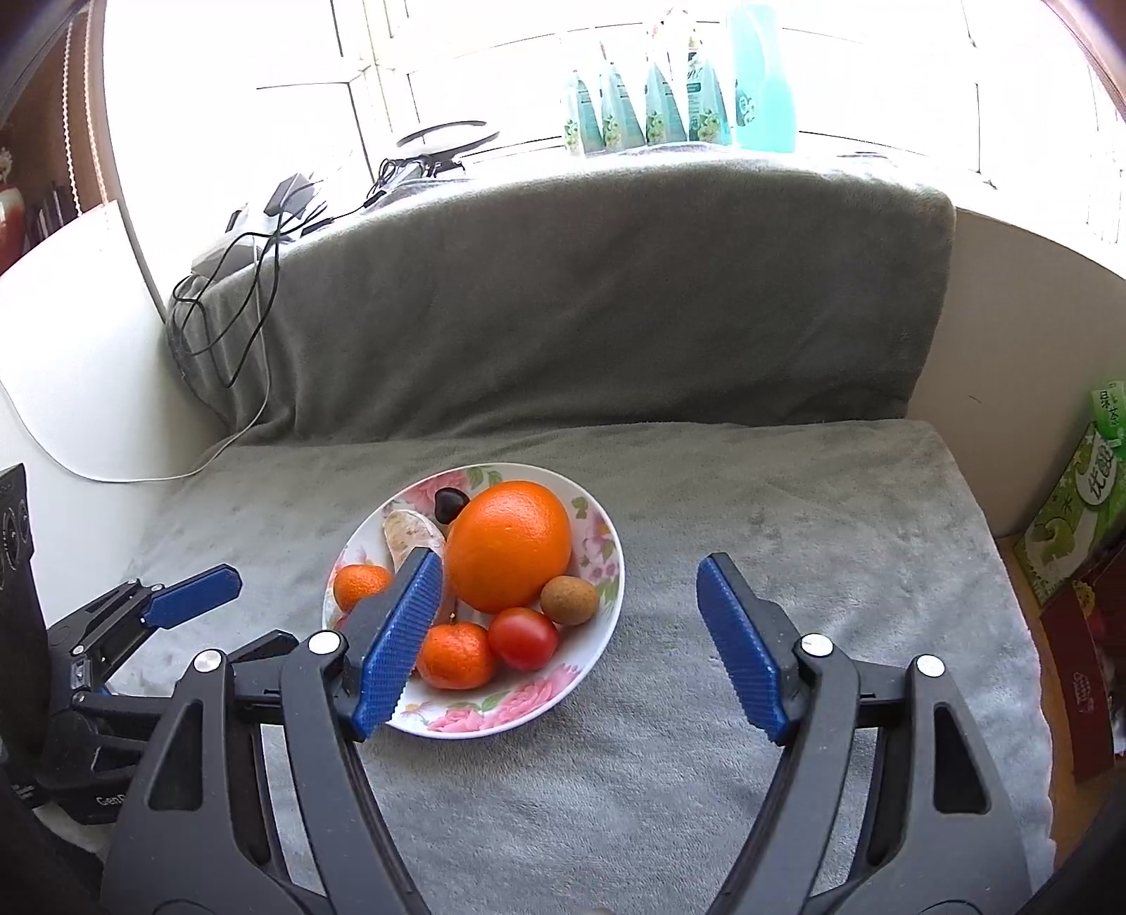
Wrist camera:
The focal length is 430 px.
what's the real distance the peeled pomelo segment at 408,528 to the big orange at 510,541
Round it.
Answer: That's roughly 9cm.
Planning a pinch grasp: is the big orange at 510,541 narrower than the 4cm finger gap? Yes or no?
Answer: No
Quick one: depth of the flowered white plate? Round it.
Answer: About 18cm from the camera.
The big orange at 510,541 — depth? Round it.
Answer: 20cm, roughly.
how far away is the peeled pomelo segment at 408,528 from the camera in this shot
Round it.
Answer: It's 26cm away.
